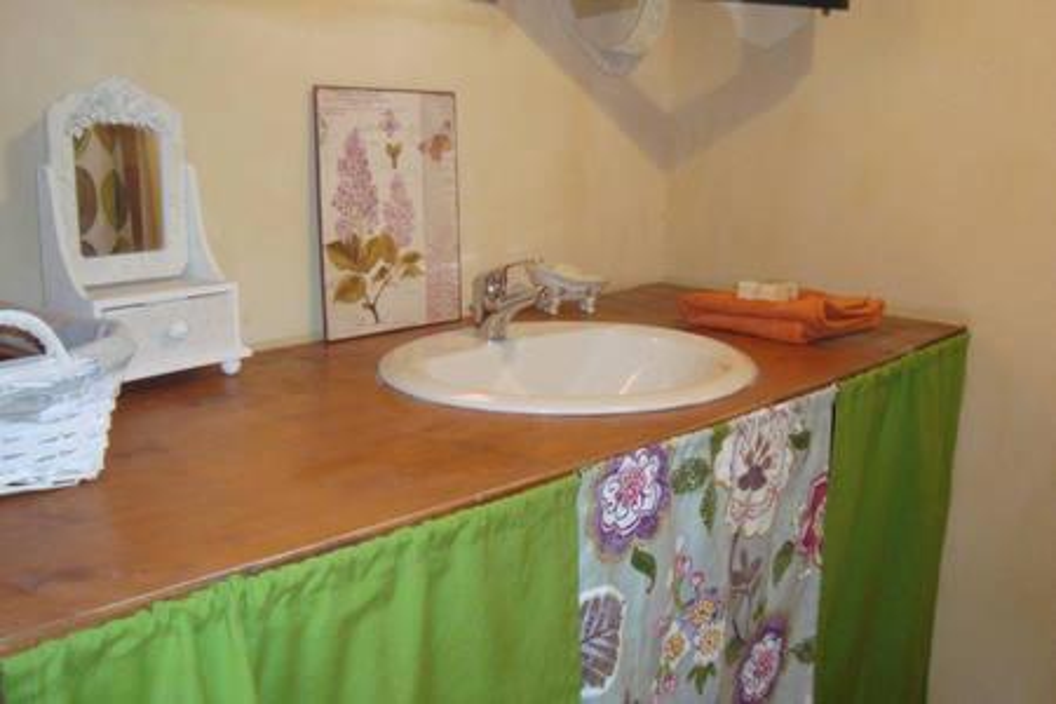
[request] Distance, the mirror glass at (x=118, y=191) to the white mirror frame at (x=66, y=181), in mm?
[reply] 73
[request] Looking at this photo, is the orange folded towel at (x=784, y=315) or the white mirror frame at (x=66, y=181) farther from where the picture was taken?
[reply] orange folded towel
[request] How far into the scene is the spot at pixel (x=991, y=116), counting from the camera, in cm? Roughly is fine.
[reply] 214
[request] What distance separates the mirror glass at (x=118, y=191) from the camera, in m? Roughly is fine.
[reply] 1.83
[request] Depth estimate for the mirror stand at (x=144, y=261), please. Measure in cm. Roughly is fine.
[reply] 185
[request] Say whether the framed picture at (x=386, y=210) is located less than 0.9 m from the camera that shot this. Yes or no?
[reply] No
